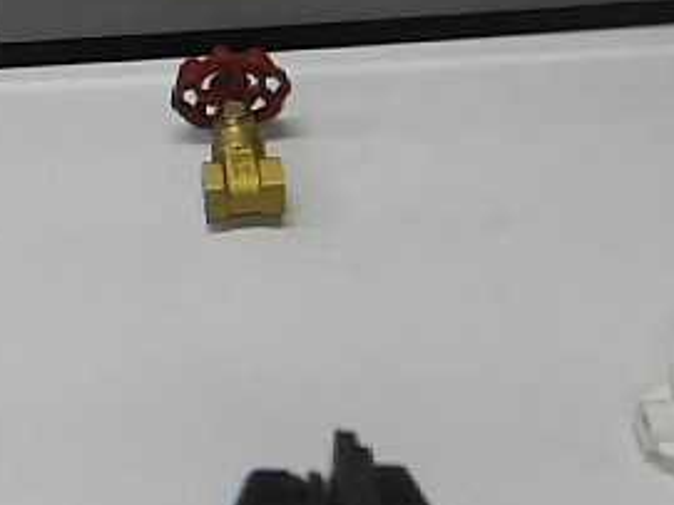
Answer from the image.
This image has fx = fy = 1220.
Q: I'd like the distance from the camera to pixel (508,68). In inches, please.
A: ~23.4in
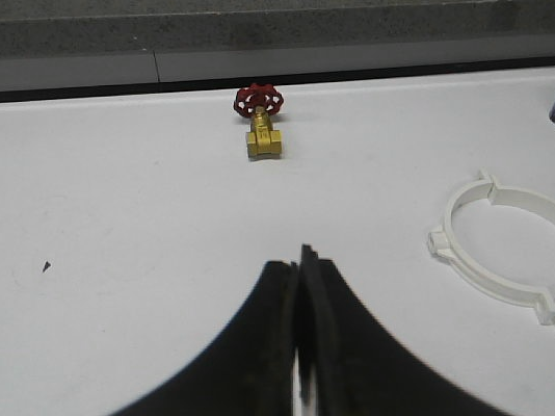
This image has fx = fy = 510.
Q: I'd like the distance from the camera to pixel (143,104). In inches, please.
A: ~22.3in
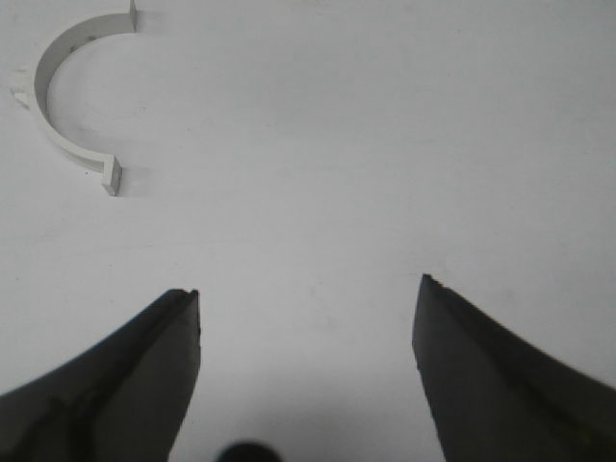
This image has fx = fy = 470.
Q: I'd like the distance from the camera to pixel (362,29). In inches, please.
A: ~15.4in
